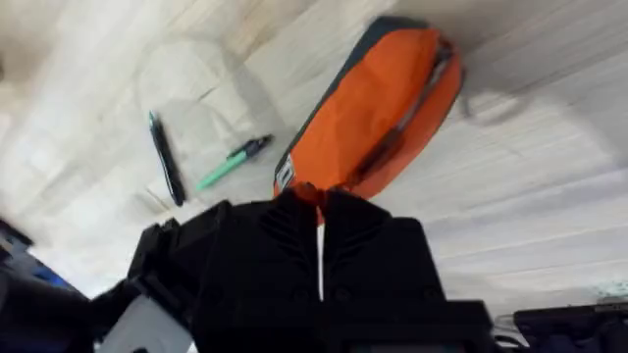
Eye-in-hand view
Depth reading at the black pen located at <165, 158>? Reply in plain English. Somewhere near 43.4 cm.
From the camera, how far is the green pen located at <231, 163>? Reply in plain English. The depth is 39.6 cm.
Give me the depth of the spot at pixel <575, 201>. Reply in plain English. 29.1 cm or so.
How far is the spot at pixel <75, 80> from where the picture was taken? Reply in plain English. Around 41.3 cm.
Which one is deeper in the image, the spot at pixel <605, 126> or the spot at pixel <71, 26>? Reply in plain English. The spot at pixel <71, 26> sits farther back.
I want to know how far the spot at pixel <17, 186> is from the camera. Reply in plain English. Estimated at 65.0 cm.
